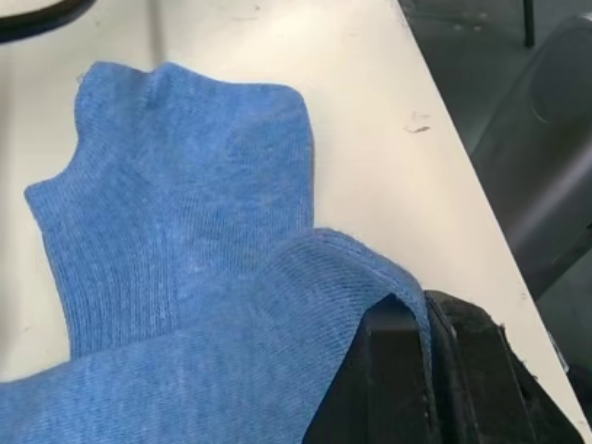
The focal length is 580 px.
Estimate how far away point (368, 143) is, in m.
0.19
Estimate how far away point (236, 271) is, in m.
0.14
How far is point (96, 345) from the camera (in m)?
0.14
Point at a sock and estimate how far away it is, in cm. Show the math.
Pixel: (185, 181)
Edges: (38, 223), (312, 149)
Span in pixels = √((312 - 38)² + (223 - 149)²) = 284 px
Physical span ≈ 8.6 cm
Distance from the camera = focal length × physical span / span in pixels = 580 × 8.6 / 284 = 17.6 cm
